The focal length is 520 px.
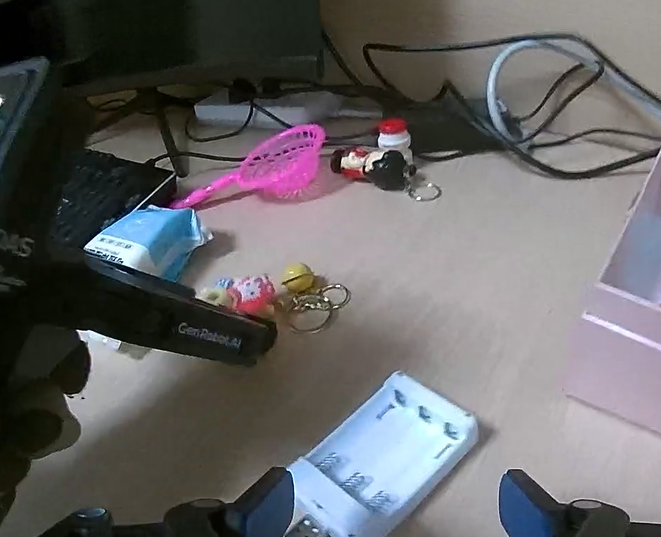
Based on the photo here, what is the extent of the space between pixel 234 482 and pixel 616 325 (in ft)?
0.54

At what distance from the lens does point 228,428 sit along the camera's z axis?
225 millimetres

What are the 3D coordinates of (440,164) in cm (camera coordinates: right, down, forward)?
(8.0, -7.9, 38.5)

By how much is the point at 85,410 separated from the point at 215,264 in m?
0.12

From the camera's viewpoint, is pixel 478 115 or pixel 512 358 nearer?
pixel 512 358

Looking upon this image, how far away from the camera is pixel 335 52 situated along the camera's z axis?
46.6 centimetres

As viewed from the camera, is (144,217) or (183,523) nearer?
(183,523)

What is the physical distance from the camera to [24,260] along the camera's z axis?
13.7 cm

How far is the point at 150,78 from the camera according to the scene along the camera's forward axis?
462mm

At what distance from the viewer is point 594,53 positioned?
316 mm

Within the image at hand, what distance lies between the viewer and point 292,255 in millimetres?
323

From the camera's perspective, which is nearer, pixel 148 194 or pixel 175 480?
pixel 175 480

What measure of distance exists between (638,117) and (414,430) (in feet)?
1.00

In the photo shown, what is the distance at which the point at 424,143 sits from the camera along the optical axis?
1.290 feet

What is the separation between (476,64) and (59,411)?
0.38 meters

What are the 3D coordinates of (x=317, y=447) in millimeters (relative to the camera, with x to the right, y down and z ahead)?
(-6, 68, 194)

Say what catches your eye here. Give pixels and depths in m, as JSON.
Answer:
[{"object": "white battery charger", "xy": [391, 467], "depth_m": 0.183}]

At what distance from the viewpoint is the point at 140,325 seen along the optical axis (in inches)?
7.04
